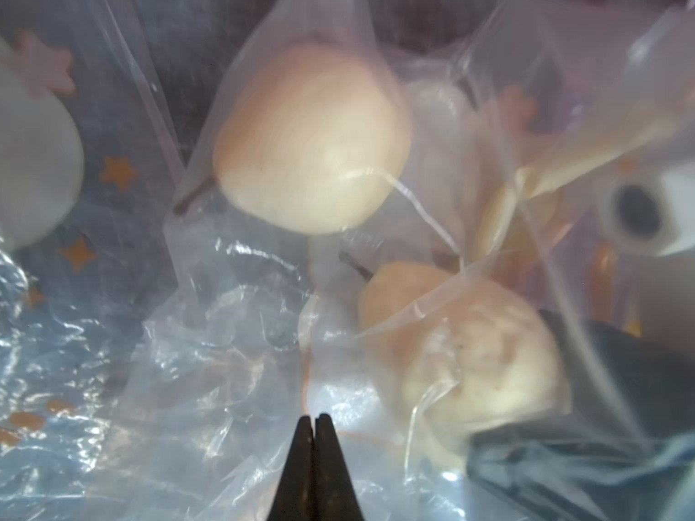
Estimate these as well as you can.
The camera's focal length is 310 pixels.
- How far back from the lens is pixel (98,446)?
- 12.9 cm
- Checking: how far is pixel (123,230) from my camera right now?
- 12.8 cm
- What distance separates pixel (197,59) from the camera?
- 13.9 cm
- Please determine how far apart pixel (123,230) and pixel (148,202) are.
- 1.6 cm
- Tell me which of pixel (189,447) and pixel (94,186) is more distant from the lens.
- Pixel (189,447)
